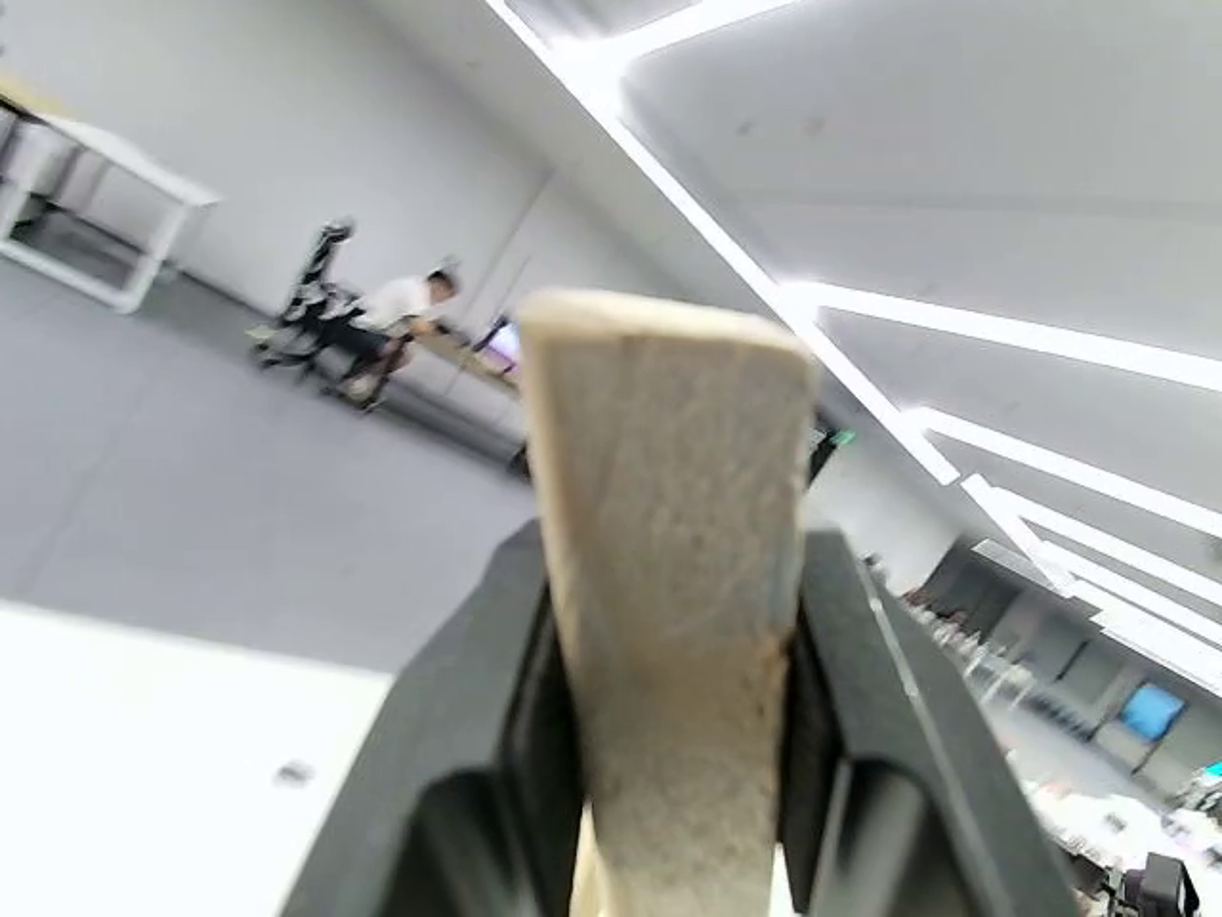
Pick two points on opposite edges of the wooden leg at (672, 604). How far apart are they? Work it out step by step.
Physical size ≈ 2.6 cm
Endpoints: (554, 604), (795, 604)
Size in the image = 795 - 554 = 241 px
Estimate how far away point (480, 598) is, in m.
0.067
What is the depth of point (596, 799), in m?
0.071
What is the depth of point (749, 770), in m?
0.068
